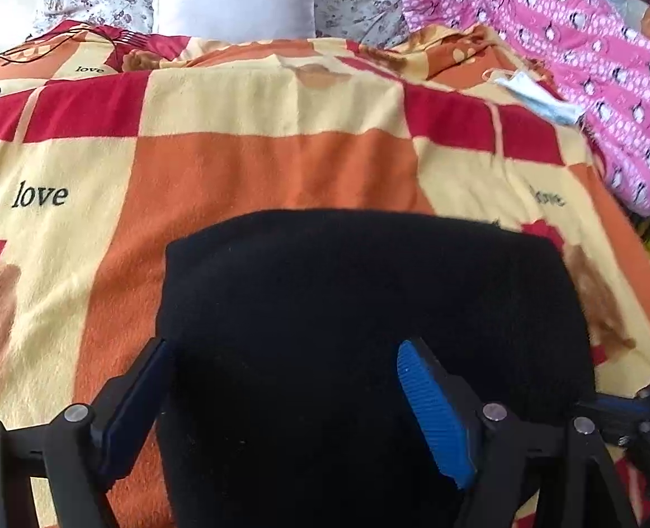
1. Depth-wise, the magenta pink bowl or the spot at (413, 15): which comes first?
not in frame
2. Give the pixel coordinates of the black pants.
(359, 359)
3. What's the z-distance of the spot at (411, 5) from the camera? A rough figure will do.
roughly 726 mm
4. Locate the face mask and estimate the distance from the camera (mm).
(535, 99), 452 mm
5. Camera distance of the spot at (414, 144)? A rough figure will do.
roughly 293 mm
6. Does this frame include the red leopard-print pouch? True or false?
false
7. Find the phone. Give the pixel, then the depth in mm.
not in this picture
